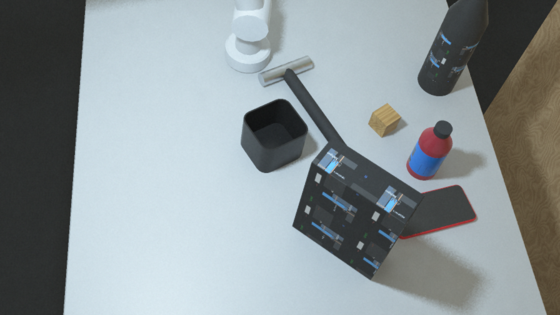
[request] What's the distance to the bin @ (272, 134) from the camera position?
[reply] 1.23 m, roughly.
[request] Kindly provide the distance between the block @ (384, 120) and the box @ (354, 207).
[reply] ~0.31 m
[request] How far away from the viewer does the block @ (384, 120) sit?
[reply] Approximately 1.24 m.
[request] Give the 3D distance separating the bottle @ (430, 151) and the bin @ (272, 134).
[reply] They're about 0.29 m apart.
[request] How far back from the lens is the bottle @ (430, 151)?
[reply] Looks like 1.15 m.
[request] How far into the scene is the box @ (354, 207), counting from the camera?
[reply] The depth is 0.98 m.
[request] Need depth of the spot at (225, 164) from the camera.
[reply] Roughly 1.19 m.
